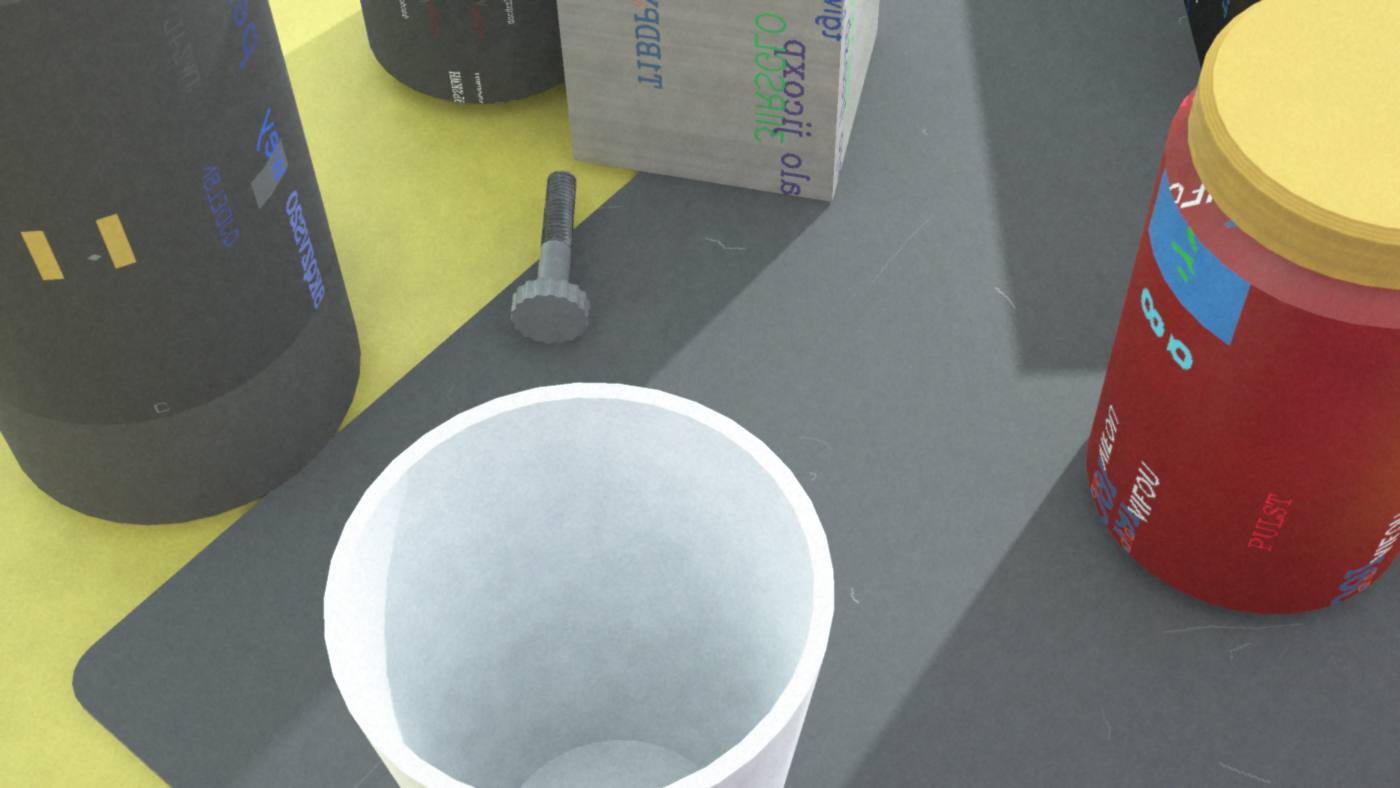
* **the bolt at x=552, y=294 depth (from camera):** 0.44 m
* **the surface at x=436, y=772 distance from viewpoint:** 0.27 m
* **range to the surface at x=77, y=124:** 0.33 m
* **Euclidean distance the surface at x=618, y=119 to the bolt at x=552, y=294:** 0.06 m
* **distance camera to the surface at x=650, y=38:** 0.45 m
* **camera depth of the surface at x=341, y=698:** 0.40 m
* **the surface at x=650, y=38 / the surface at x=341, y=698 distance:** 0.18 m
